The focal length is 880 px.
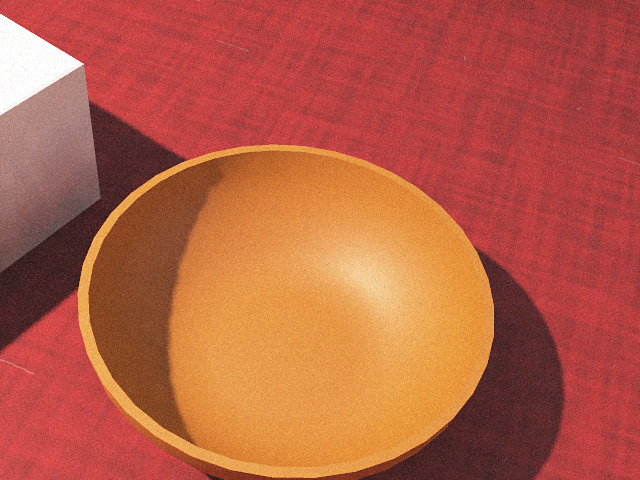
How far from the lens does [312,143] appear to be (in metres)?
0.37

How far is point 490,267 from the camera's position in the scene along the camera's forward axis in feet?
1.09

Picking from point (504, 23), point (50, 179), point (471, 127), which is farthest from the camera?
point (504, 23)

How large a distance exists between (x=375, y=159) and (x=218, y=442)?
0.15 m

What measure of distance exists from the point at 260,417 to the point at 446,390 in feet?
0.19

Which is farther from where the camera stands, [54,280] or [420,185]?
[420,185]

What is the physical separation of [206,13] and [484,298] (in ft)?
0.73

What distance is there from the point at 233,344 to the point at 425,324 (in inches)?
2.54

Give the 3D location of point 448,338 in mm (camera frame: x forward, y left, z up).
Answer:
(284, -41, -32)

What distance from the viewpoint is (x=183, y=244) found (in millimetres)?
304

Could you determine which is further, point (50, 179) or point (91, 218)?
point (91, 218)

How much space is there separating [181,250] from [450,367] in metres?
0.10

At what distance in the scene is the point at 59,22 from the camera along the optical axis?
1.329 ft

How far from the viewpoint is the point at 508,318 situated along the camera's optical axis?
318 mm

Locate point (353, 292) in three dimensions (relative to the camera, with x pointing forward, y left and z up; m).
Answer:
(0.311, -0.012, -0.019)

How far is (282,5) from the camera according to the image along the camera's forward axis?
432mm

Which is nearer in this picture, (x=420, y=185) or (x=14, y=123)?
(x=14, y=123)

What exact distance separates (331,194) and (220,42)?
0.427 feet

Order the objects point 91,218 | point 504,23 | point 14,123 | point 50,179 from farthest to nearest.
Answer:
1. point 504,23
2. point 91,218
3. point 50,179
4. point 14,123

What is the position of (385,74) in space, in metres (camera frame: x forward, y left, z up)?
(0.404, -0.030, 0.076)

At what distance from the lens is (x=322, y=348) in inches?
11.65

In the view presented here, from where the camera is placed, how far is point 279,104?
383mm

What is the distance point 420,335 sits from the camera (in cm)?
29.3
